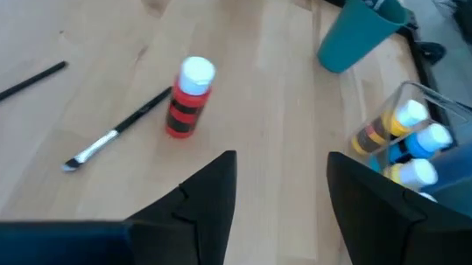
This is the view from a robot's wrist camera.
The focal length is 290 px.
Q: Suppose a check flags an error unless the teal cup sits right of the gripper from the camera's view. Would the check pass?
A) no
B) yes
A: B
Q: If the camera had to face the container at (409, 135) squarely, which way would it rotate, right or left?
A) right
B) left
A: A
